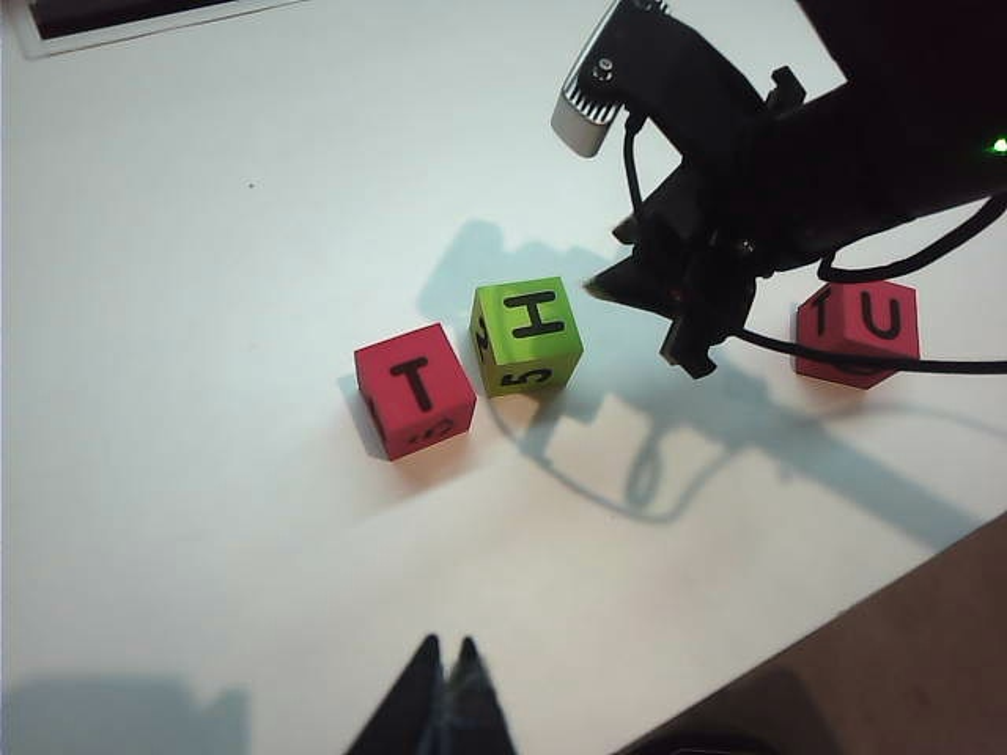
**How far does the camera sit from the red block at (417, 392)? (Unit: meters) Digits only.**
0.38

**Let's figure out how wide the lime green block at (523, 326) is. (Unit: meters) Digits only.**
0.06

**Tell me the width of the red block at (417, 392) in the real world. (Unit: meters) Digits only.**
0.05

